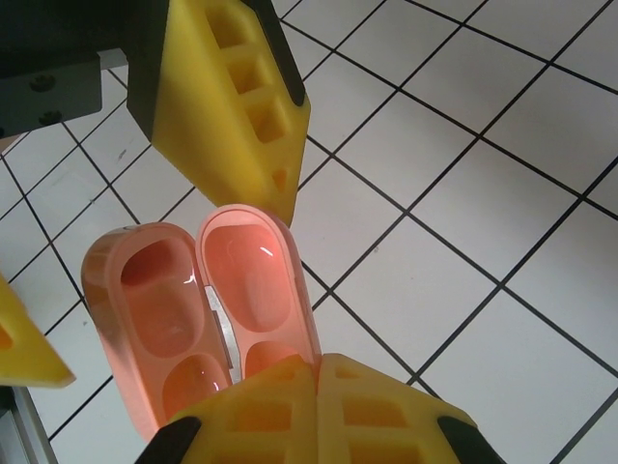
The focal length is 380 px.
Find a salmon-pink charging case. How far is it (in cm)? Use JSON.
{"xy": [147, 273], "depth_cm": 8.5}
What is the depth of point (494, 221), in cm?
32.4
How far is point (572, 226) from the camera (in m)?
0.30
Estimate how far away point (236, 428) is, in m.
0.07
